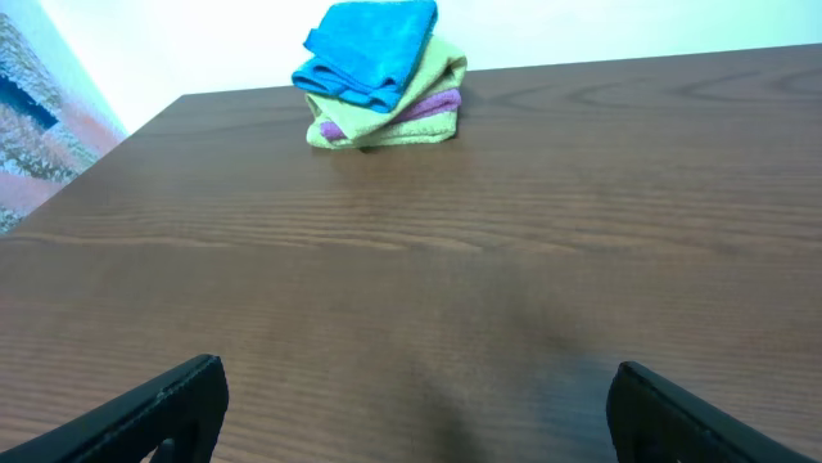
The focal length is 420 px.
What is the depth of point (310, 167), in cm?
45.3
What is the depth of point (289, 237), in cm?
37.0
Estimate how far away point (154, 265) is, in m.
0.370
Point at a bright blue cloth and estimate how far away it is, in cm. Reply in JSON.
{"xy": [366, 44], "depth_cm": 42.9}
